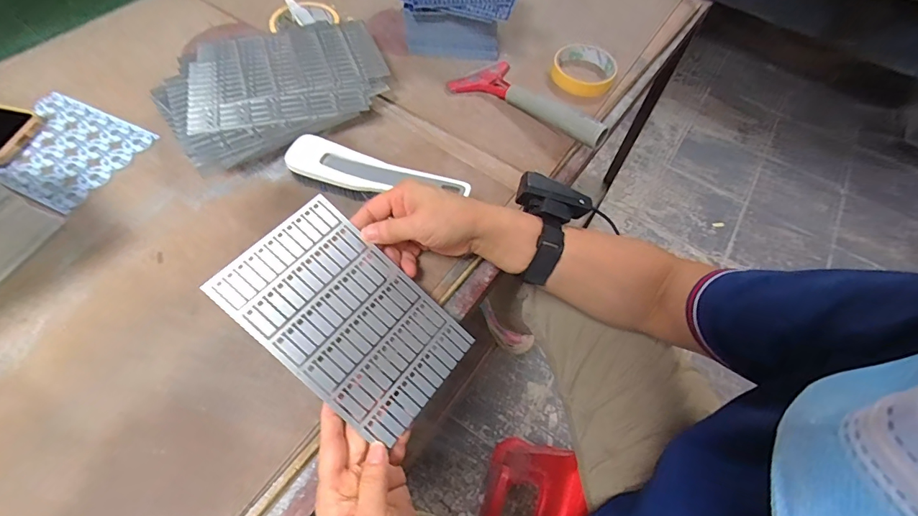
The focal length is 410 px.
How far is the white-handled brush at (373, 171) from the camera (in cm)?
44.0
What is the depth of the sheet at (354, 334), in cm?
34.8
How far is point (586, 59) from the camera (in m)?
0.566
